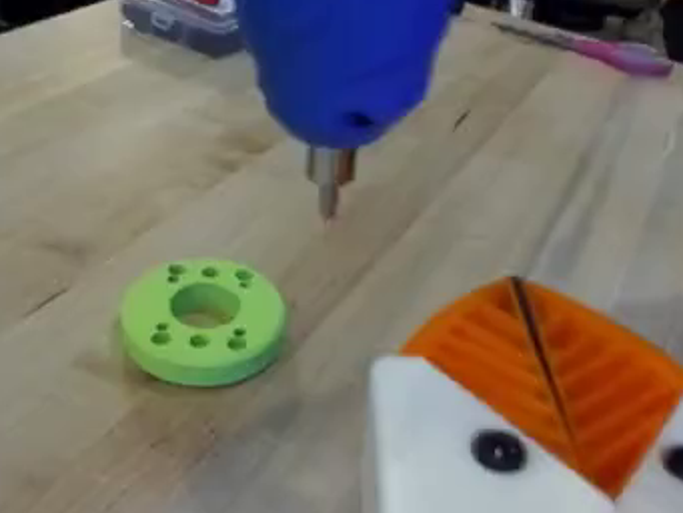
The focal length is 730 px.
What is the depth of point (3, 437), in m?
0.338
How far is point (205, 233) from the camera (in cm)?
48.5
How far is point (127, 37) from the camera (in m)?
0.728
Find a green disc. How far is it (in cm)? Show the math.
Pixel: (203, 309)
Endpoints: (121, 322), (285, 322)
Size in the image = 285 − 121 = 164 px
Physical size ≈ 8.6 cm
Depth = focal length × physical size / size in the image = 730 × 8.6 / 164 = 38.3 cm
